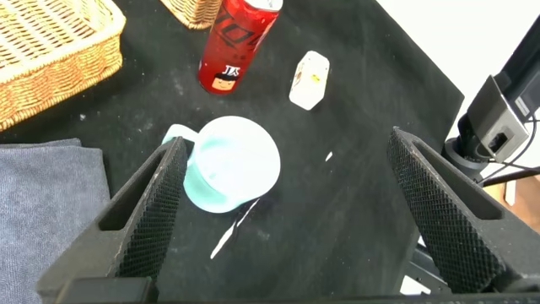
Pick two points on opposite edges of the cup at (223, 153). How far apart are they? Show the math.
Real size ≈ 7.6 cm
Endpoints: (209, 122), (246, 202)
Size in the image = √((246 - 209)² + (202 - 122)²) = 88 px
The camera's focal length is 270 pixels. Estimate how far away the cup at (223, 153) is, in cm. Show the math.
Distance = focal length · real size / size in the image = 270 · 7.6 / 88 = 23.3 cm
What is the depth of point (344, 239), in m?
0.37
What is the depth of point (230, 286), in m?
0.28
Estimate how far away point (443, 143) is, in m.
0.57
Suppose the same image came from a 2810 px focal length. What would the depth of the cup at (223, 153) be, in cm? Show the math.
Distance = focal length · real size / size in the image = 2810 · 7.6 / 88 = 242.7 cm
